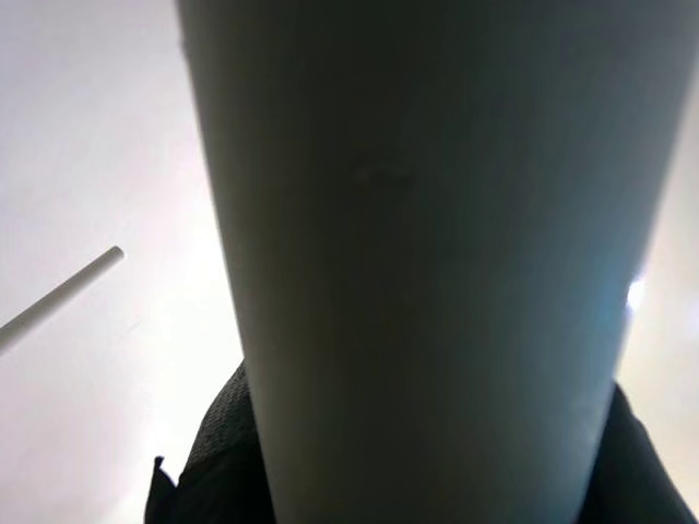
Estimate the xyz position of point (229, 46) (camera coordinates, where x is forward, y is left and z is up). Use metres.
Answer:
(0.050, 0.014, 0.024)

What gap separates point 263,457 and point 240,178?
0.135 feet

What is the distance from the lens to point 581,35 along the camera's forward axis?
0.049m

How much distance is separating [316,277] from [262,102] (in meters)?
0.021

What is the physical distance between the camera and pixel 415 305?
0.172ft

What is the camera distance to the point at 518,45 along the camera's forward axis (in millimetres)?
44

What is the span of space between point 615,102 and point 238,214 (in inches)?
2.15

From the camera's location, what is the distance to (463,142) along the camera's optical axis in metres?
0.046

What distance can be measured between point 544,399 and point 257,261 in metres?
0.043

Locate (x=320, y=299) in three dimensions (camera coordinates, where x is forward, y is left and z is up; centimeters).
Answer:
(5.4, 0.4, -0.5)

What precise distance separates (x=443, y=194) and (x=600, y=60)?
0.089 ft

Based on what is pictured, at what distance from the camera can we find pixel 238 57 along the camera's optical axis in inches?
1.94

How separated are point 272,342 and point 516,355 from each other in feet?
0.105

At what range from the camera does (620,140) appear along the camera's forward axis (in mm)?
70

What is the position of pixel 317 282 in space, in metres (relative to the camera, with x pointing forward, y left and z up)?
(0.053, 0.004, -0.002)

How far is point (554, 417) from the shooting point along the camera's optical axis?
0.061m

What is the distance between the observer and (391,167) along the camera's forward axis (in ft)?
0.153

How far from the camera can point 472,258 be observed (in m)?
0.050
